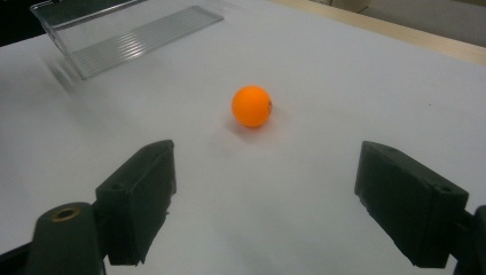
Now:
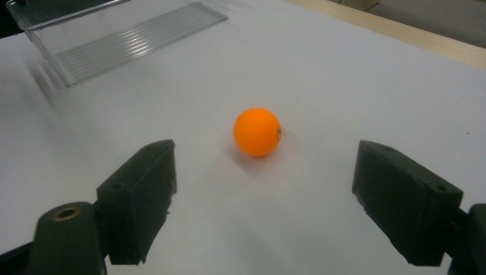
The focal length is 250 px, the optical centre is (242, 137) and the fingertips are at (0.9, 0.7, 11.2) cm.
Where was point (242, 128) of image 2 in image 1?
[239, 102]
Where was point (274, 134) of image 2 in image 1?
[266, 106]
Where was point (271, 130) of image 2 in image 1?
[263, 103]
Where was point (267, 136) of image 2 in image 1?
[260, 109]
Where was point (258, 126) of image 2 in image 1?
[252, 100]
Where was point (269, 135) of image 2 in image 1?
[262, 108]
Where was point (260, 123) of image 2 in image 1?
[254, 97]
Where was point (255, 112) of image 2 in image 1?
[250, 89]
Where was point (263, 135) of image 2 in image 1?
[256, 108]
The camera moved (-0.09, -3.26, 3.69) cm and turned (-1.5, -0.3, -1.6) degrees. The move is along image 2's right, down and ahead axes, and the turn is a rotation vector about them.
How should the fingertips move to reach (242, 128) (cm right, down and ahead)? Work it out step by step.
In image 1: (239, 102)
Lens distortion: small
Corrected for the turn = (239, 102) rotated by (1.5, 0.3, 1.6) degrees = (241, 95)
Parallax in y = 95 − 128 = -33 px
Pixels from centre = 95 − 137 = -42 px
Depth = (focal length × move down − pixels from centre × move ahead) / parallax = (250 × (-3.26) − (-42) × 3.69) / (-33) = (-815 − (-154.98)) / (-33) = -660.02 / (-33) = 20.0 cm
Right of the camera = (x − centre x) × depth / focal length = (242 − 242) × 20.0 / 250 = 0.0 cm
Down from the camera = (y − centre y) × depth / focal length = (128 − 137) × 20.0 / 250 = -0.7 cm
Offset = (right, down, depth) − fingertips = (0.0, -0.7, 20.0) − (0.9, 0.7, 11.2) = (-0.9, -1.4, 8.8) cm
If I closed now, would that point be between the fingertips? no
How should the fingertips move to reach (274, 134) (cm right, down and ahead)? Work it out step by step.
In image 1: (266, 106)
Lens distortion: small
Corrected for the turn = (266, 106) rotated by (1.5, 0.3, 1.6) degrees = (268, 100)
Parallax in y = 100 − 134 = -34 px
Pixels from centre = 100 − 137 = -37 px
Depth = (focal length × move down − pixels from centre × move ahead) / parallax = (250 × (-3.26) − (-37) × 3.69) / (-34) = (-815 − (-136.53)) / (-34) = -678.47 / (-34) = 20.0 cm
Right of the camera = (x − centre x) × depth / focal length = (274 − 242) × 20.0 / 250 = 2.6 cm
Down from the camera = (y − centre y) × depth / focal length = (134 − 137) × 20.0 / 250 = -0.2 cm
Offset = (right, down, depth) − fingertips = (2.6, -0.2, 20.0) − (0.9, 0.7, 11.2) = (1.7, -0.9, 8.8) cm
If I closed now, would that point be between the fingertips? no
